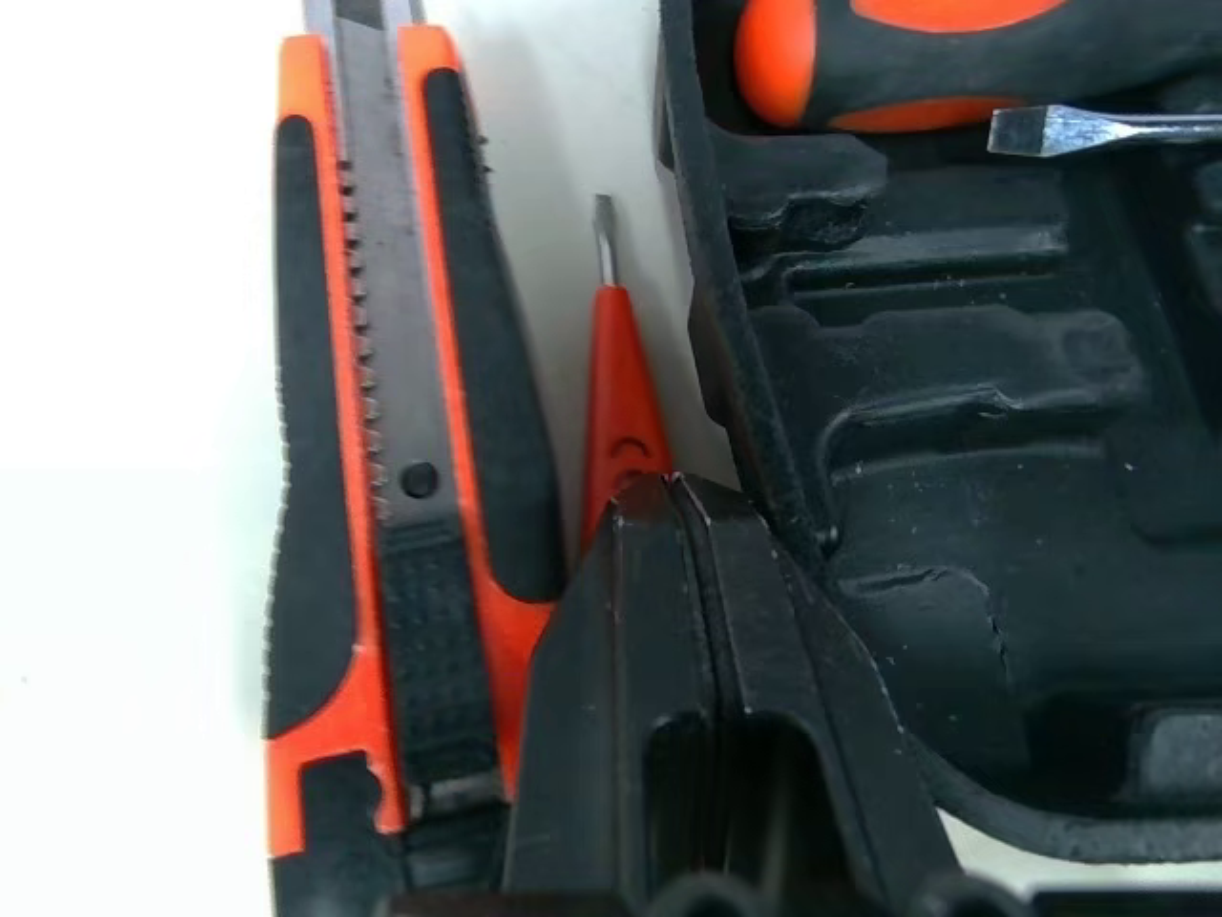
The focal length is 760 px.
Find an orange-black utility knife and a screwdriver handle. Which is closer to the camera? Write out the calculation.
Orange-black utility knife: at (417, 558), depth ≈ 9.2 cm
Screwdriver handle: at (850, 65), depth ≈ 11.2 cm
Comparison: 9.2 < 11.2
Closer: orange-black utility knife
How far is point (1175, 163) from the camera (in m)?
0.120
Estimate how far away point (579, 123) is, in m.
0.124
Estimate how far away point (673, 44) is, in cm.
10.5
